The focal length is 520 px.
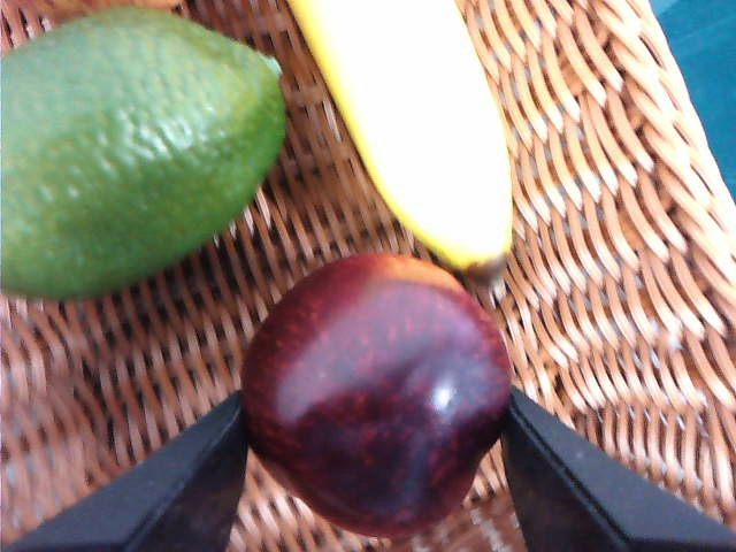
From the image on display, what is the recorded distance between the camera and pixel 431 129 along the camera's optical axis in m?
0.126

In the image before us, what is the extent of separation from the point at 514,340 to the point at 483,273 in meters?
0.044

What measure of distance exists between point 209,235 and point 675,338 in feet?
0.394

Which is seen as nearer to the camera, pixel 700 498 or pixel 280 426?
pixel 280 426

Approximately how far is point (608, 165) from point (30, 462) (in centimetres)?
16.7

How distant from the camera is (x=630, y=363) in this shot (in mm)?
144

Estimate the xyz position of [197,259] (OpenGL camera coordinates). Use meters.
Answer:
(-0.054, 0.005, -0.157)

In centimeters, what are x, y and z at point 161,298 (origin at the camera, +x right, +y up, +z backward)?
(-6.4, -0.6, -15.5)

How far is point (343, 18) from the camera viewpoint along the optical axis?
12.7cm

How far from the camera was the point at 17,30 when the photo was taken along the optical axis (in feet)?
0.496

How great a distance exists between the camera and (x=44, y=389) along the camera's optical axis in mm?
143

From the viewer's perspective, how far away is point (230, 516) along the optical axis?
4.08 inches

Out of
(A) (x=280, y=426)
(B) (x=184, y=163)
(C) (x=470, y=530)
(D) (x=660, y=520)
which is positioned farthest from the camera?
(C) (x=470, y=530)

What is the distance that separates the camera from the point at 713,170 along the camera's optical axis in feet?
0.390

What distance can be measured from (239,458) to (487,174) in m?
0.085

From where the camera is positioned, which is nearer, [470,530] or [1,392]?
[1,392]

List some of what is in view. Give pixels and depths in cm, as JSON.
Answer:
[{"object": "plum", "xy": [376, 392], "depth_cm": 9.0}, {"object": "wicker basket", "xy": [621, 289], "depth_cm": 13.9}]

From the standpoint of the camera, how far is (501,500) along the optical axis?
0.539 feet
